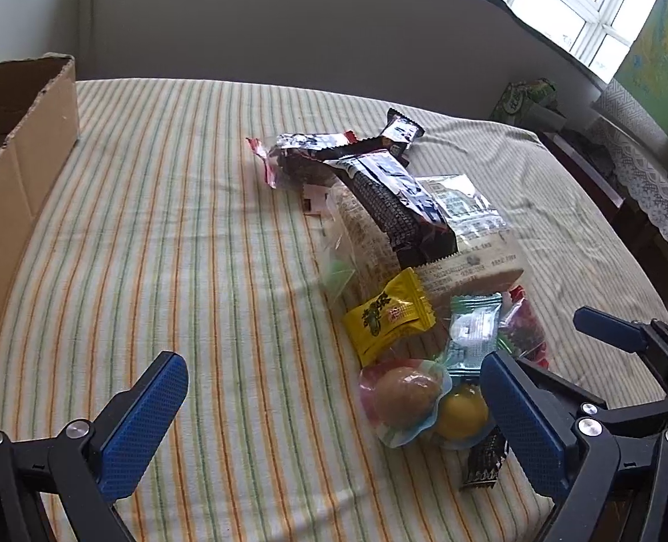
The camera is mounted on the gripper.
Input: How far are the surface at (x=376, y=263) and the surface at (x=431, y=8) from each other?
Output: 30 inches
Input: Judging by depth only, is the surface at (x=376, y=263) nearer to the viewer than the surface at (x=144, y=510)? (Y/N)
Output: N
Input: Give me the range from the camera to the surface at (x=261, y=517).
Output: 4 inches
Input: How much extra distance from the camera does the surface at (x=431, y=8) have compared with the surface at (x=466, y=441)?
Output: 19 inches
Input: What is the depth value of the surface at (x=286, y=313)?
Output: 7 inches
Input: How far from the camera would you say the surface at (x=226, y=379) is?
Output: 5 inches
